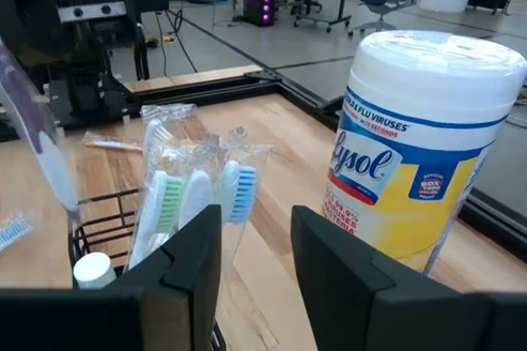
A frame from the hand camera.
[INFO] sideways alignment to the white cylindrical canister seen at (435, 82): right by 116 mm
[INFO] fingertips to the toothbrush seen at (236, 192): 47 mm
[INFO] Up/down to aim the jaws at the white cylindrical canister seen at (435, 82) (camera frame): up
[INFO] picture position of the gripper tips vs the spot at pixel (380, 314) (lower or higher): higher
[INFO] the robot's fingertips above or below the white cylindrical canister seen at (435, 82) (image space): below
